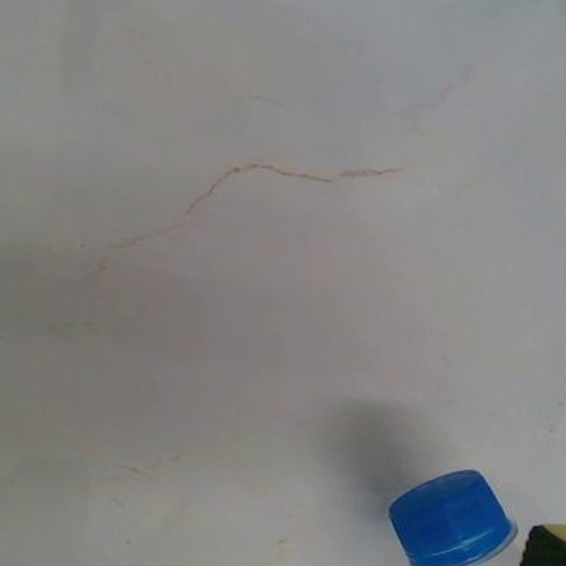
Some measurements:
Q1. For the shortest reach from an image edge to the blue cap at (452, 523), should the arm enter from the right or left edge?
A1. Right.

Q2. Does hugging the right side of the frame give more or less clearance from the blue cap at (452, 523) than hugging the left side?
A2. Less.

